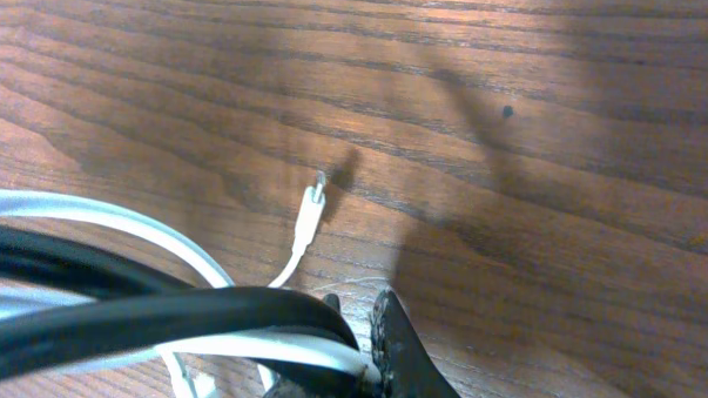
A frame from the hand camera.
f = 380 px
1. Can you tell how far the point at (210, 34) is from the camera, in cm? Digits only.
16.3
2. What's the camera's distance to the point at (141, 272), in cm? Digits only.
6.6
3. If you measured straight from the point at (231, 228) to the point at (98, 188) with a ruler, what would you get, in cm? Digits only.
7.4
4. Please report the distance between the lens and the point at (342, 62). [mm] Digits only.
143
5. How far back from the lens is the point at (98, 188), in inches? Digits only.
6.7
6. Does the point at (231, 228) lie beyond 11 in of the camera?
nope
